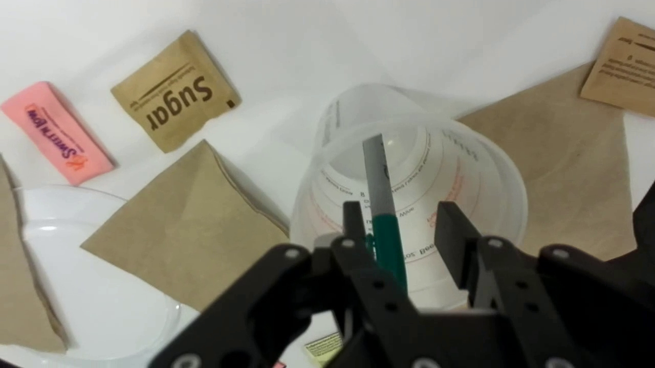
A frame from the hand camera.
estimated depth of the green pen seen at (383, 204) (cm): 19
estimated depth of the spot at (171, 204) (cm): 26
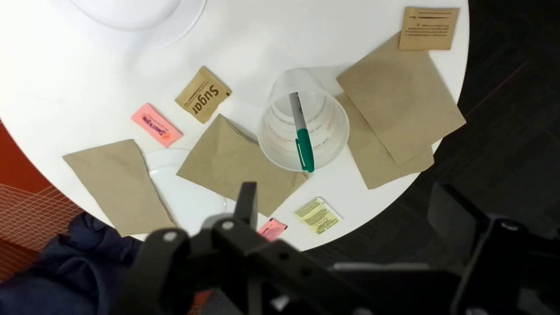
estimated depth of the pen seen at (305, 149) (cm): 35
estimated depth of the spot at (52, 266) (cm): 82
